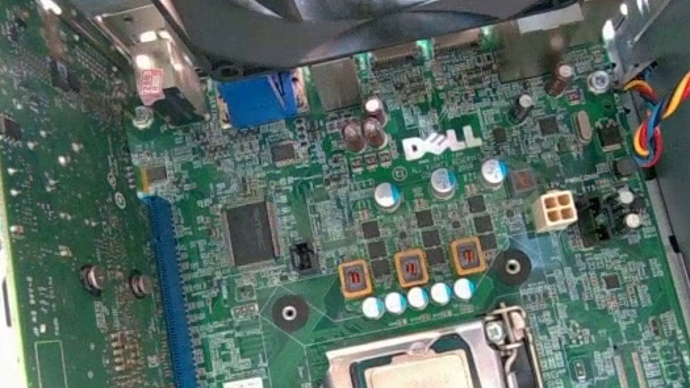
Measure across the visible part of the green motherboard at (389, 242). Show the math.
Actual size ≈ 18.1 cm
Endpoints: (10, 270), (655, 223)
Apparent size = √((655 − 10)² + (270 − 223)²) = 647 px
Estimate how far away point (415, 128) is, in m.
0.179
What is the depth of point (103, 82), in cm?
15.7
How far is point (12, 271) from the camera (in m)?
0.104
